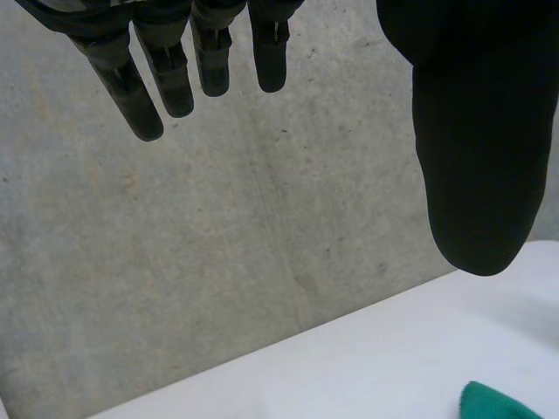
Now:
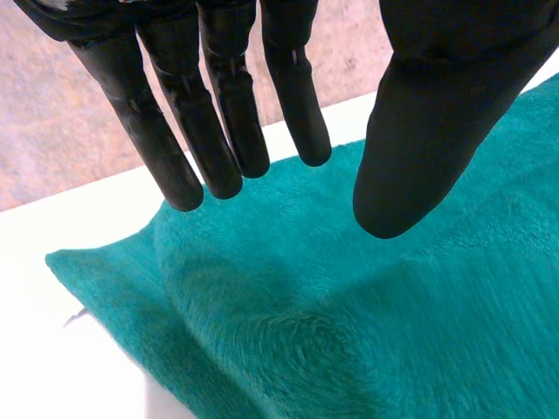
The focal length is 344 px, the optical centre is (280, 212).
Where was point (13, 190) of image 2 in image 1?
[76, 405]
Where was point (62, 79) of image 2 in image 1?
[131, 308]
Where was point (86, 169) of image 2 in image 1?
[140, 382]
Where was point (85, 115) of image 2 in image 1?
[146, 335]
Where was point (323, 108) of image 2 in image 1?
[359, 309]
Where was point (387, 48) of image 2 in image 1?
[415, 250]
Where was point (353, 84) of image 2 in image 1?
[386, 284]
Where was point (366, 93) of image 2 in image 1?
[400, 291]
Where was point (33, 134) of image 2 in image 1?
[102, 355]
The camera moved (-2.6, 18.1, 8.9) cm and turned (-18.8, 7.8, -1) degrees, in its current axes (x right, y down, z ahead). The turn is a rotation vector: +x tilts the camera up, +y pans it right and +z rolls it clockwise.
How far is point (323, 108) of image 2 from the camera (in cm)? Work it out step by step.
Match in image 1: (359, 309)
Lens distortion: small
Corrected for the turn = (359, 309) rotated by (18.8, -7.8, 1) degrees = (308, 194)
Shift in y = 194 - 108 = 86 px
Pixels from centre = 194 - 212 = -18 px
Depth = (focal length * move down - pixels from centre * move ahead) / shift = (344 * 18.1 - (-18) * 8.9) / 86 = (6226.4 - (-160.2)) / 86 = 6386.6 / 86 = 74.3 cm
